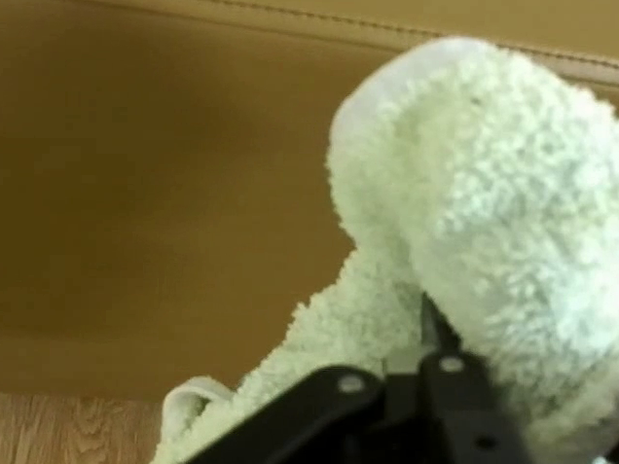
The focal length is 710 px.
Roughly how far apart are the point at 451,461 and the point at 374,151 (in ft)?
0.217

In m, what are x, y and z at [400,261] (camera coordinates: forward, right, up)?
(0.146, 0.019, -0.006)

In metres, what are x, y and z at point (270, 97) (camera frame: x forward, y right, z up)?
(0.256, -0.013, 0.047)

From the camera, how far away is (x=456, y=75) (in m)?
0.134

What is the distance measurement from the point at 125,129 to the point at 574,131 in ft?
0.634

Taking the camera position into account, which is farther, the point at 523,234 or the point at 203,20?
the point at 203,20

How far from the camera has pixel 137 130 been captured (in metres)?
0.278

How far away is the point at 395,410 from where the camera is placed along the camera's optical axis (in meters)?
0.121

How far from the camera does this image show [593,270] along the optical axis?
0.400 ft

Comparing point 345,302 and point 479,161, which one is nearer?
point 479,161

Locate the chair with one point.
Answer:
(30, 172)

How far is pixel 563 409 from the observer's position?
0.125 metres

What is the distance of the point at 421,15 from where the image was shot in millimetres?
240

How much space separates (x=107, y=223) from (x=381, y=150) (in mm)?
238

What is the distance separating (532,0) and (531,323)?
16.5 centimetres

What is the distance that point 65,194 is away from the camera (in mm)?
325

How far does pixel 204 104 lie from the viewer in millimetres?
261

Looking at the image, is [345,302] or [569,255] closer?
[569,255]
